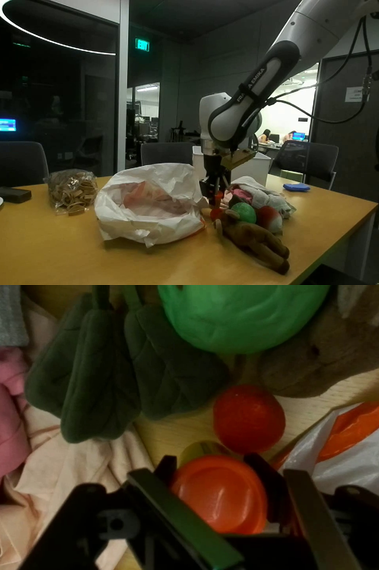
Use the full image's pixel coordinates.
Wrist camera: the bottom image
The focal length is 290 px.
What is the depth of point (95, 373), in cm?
16.4
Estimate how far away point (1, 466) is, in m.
0.200
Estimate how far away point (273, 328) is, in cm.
12.8
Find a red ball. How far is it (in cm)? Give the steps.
Location: (248, 417)
Opposite edges: (213, 422), (284, 415)
Span in the image = √((284 - 213)² + (422 - 415)²) = 71 px
Physical span ≈ 4.4 cm
Depth = focal length · physical span / span in the image = 290 · 4.4 / 71 = 18.0 cm
